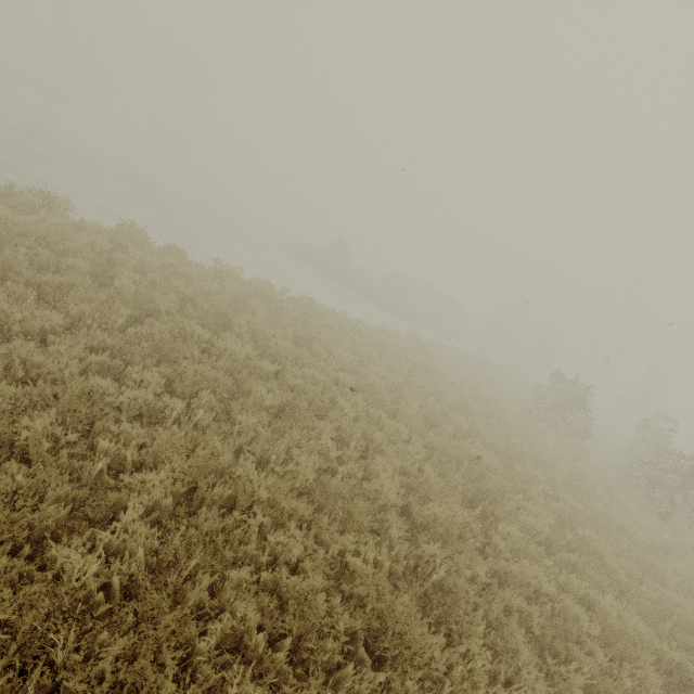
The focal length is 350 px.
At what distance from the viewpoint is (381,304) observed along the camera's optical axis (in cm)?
2725

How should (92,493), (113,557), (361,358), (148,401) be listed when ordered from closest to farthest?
1. (113,557)
2. (92,493)
3. (148,401)
4. (361,358)

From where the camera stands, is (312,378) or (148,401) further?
(312,378)

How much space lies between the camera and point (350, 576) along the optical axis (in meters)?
4.40

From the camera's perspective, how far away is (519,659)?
13.7ft

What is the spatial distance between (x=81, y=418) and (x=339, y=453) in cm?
374

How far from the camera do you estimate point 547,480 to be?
9.94m

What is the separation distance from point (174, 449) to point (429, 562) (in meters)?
3.90

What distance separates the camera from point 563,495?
927 centimetres

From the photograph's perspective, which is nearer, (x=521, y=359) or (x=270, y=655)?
(x=270, y=655)

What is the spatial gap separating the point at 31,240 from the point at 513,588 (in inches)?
441

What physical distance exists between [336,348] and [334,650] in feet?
27.1

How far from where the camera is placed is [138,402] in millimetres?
4691

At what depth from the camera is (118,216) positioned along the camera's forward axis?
13719 mm

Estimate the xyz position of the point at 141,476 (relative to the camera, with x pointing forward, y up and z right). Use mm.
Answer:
(3781, -1412, -2239)

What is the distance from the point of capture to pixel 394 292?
107 feet

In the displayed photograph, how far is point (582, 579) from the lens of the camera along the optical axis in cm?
626

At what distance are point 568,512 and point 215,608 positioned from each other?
8.56 meters

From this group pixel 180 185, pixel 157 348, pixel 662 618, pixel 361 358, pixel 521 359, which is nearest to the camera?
pixel 157 348

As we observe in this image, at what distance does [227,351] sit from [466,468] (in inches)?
233

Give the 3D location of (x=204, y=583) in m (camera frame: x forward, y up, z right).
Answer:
(3.27, -2.23, -1.34)

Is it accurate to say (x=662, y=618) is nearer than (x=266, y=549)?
No
